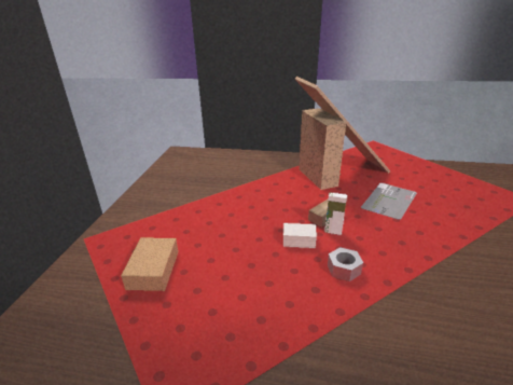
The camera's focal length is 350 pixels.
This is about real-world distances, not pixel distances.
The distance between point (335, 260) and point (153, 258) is 20.0 cm.
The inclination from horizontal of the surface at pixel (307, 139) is 90°.
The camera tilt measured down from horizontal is 30°.
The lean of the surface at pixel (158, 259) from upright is 90°.
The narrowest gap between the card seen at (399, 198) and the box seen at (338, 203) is 6.7 cm.
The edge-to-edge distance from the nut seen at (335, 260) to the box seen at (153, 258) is 17.7 cm.
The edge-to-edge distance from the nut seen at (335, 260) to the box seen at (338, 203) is 4.6 cm.
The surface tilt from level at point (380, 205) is 0°.
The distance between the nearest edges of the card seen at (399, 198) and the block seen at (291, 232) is 9.7 cm.
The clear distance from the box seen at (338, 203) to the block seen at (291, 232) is 1.5 cm.
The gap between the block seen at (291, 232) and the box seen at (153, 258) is 12.9 cm.
